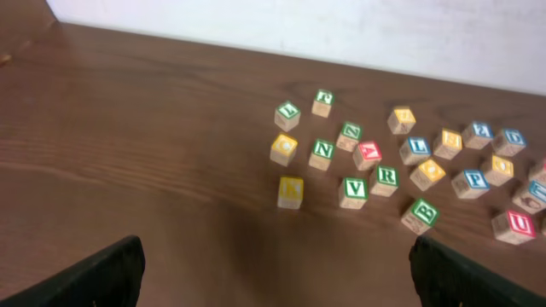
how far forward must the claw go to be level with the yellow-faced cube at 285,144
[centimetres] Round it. Roughly 30 cm.
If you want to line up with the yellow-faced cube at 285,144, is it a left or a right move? Right.
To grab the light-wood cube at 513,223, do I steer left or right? Right.
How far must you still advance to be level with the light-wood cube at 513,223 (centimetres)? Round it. Roughly 21 cm.
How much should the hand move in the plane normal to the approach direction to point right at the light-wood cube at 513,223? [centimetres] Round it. 31 cm to the right and 17 cm down.
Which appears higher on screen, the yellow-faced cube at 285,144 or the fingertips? The yellow-faced cube at 285,144.
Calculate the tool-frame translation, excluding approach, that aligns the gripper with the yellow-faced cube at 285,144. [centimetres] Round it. 2 cm to the right and 9 cm down.
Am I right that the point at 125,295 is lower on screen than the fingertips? Yes.
